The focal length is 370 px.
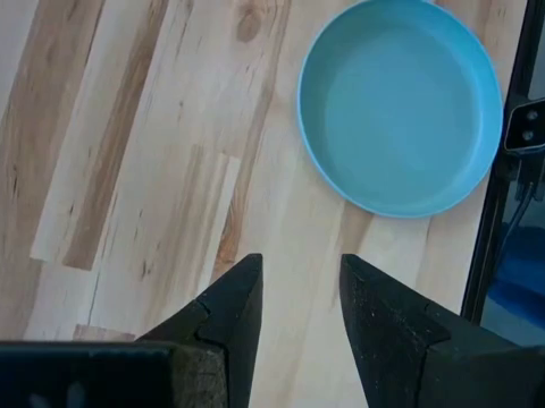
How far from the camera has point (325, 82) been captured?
310 mm

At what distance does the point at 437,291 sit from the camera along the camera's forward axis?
0.329 meters

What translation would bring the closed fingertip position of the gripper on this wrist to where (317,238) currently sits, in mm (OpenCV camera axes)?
(27, 9, 199)

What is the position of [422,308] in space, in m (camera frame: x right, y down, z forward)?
(0.029, 0.020, 0.071)

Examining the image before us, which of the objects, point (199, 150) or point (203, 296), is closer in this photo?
point (203, 296)

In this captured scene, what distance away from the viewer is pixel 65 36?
27.5 centimetres

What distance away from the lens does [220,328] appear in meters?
0.063

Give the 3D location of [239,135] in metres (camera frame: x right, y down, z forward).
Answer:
(-0.027, -0.055, 0.298)

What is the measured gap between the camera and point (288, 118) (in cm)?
30.7

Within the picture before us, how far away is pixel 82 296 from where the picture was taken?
273 mm

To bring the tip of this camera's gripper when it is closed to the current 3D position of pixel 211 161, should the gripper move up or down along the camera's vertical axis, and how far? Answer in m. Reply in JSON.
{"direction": "up", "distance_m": 0.054}

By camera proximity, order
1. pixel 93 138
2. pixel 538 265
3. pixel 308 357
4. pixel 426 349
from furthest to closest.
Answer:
1. pixel 538 265
2. pixel 308 357
3. pixel 93 138
4. pixel 426 349

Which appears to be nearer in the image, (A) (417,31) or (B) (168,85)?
(B) (168,85)

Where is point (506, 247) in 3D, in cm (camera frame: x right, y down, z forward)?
(21.6, 4.0, 33.5)

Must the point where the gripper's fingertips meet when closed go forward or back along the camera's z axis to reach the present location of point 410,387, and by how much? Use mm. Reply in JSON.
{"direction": "back", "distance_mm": 44}

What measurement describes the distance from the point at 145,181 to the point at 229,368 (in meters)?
0.247

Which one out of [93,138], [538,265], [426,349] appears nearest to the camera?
[426,349]

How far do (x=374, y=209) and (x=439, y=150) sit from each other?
3.53 inches

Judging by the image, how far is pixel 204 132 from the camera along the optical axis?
29.3 centimetres

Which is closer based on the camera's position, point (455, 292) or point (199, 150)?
point (199, 150)

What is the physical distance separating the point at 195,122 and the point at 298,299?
16.6 cm

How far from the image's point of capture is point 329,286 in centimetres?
31.0

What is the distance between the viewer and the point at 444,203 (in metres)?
0.317

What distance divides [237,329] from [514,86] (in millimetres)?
394

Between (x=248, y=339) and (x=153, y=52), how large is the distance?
0.271 metres

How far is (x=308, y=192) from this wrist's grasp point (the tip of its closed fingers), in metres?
0.202

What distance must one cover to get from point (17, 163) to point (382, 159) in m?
0.286
